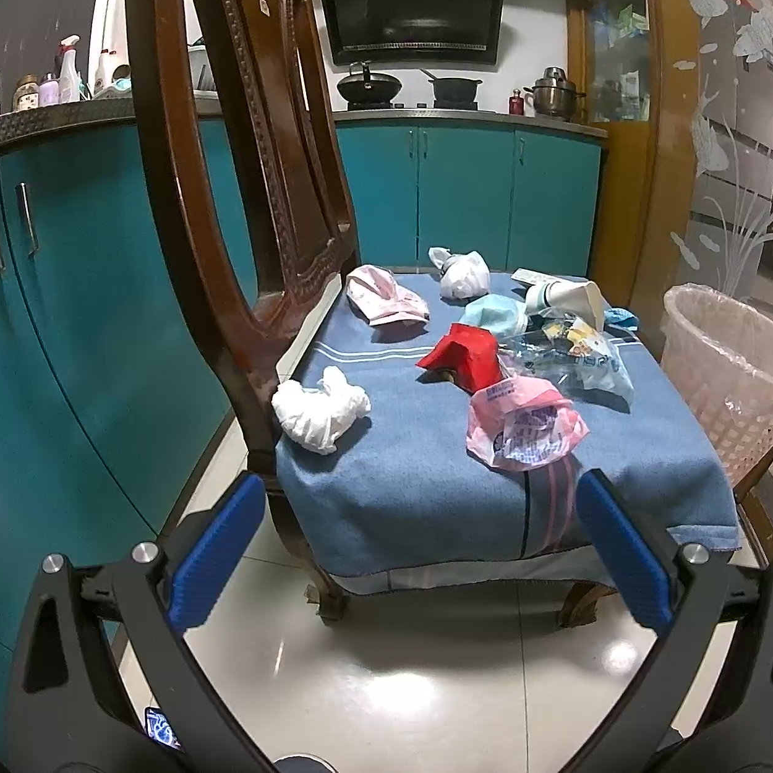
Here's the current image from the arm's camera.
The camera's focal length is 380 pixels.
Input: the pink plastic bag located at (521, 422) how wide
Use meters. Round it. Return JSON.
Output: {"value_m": 0.09}
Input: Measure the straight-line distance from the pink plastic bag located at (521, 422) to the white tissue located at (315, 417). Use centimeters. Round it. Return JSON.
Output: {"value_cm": 15}
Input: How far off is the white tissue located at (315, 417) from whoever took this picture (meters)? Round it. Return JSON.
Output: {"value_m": 0.26}
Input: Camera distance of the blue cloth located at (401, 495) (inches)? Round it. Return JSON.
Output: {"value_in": 11}
